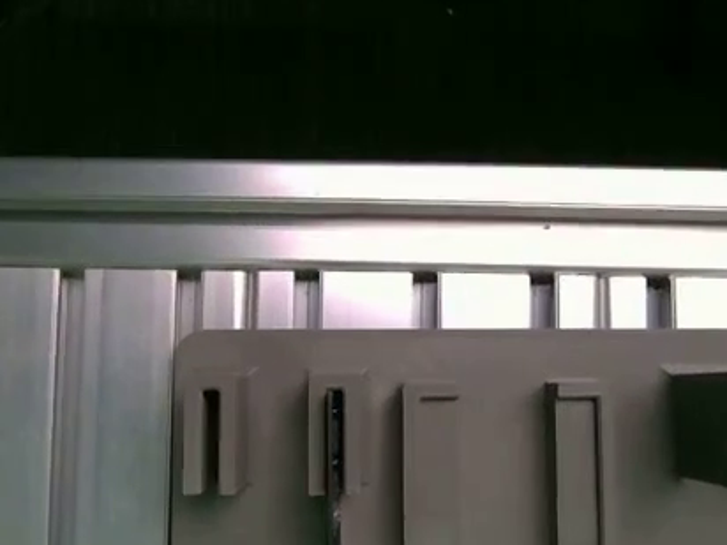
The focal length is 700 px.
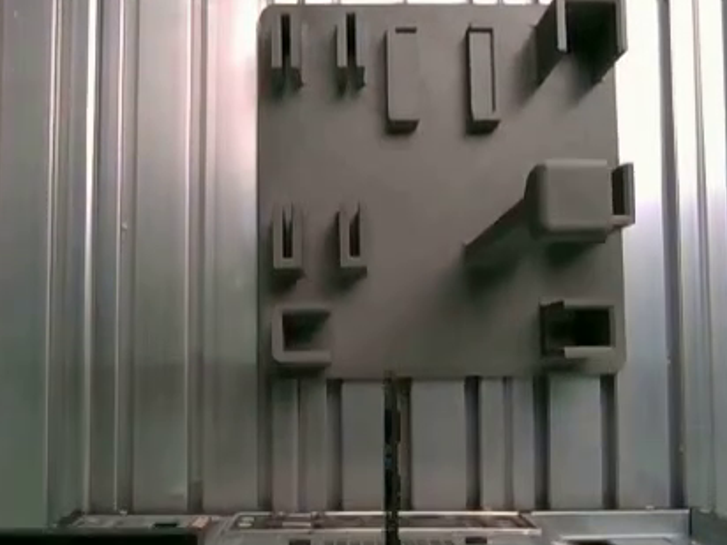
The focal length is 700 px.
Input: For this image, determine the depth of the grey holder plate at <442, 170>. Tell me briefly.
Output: Looks like 0.409 m.
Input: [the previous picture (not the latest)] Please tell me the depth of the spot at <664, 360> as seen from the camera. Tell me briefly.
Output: Roughly 0.228 m from the viewpoint.
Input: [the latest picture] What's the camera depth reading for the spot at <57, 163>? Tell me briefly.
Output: Roughly 0.406 m from the viewpoint.
